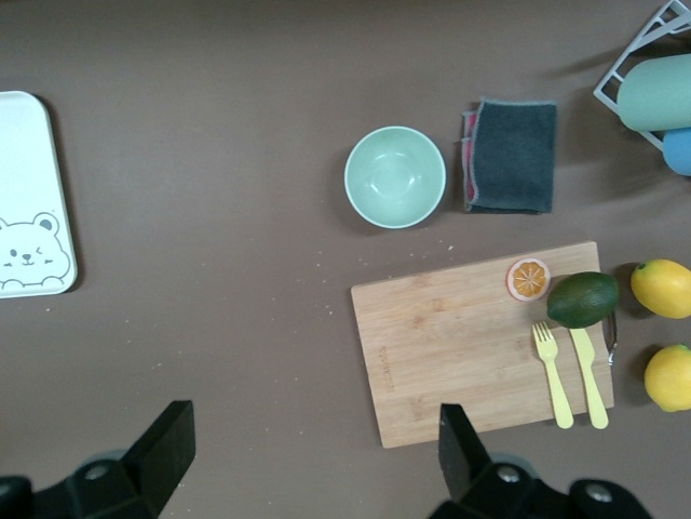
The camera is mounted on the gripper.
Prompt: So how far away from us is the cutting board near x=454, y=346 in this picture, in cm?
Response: ~56.4 centimeters.

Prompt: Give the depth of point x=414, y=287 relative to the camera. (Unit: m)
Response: ~0.555 meters.

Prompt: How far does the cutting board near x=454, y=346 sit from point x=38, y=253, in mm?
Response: ~581 millimeters.

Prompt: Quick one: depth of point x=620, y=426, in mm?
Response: ~590 millimeters.

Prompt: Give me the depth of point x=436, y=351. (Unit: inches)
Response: ~22.3 inches.

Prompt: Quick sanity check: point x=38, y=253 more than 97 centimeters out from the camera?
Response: No.

